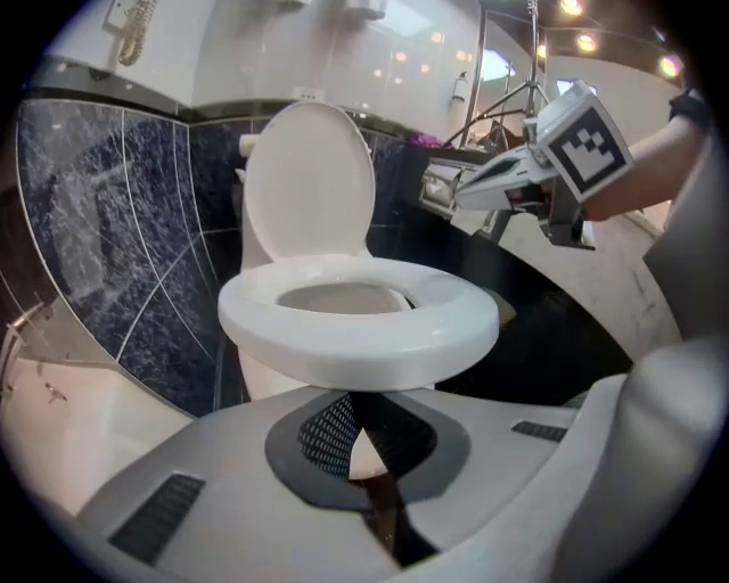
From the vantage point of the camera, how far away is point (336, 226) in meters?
0.483

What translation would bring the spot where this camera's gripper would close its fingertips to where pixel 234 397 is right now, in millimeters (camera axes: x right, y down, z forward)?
(-504, 373, 403)

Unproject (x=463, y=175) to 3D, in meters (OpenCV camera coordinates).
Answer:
(0.303, -0.338, 0.416)

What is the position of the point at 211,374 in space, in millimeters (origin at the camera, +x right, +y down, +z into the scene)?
(-550, 313, 473)

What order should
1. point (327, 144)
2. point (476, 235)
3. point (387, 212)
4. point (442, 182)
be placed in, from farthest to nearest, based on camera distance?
point (387, 212) > point (442, 182) > point (476, 235) > point (327, 144)

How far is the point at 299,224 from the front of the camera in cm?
44.0

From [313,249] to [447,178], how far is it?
18.99 inches

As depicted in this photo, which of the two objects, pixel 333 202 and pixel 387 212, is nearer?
pixel 333 202

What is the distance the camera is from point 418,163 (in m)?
0.559

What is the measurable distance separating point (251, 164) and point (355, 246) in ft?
1.203

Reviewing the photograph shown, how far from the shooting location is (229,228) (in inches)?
22.37

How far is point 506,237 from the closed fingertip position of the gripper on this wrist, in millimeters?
473

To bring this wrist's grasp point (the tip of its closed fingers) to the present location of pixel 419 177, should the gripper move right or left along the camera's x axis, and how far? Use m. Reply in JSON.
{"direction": "right", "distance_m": 0.215}

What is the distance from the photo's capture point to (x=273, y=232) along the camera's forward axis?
16.48 inches

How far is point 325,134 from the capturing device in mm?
363

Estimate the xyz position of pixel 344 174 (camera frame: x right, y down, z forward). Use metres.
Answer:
(-0.048, -0.320, 0.429)

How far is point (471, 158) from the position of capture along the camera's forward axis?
0.375 m

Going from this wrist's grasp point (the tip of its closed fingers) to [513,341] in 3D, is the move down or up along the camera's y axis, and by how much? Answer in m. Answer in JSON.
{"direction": "down", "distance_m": 0.165}

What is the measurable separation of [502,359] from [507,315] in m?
0.194

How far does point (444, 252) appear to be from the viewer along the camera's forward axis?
957 millimetres

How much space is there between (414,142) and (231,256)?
3.020ft

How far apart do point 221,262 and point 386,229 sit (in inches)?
31.52

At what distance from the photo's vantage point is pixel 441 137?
2.050ft

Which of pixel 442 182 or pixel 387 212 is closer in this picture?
pixel 442 182

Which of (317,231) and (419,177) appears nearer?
(317,231)

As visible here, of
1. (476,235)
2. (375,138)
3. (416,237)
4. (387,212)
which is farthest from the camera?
(416,237)

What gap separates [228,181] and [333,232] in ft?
1.486
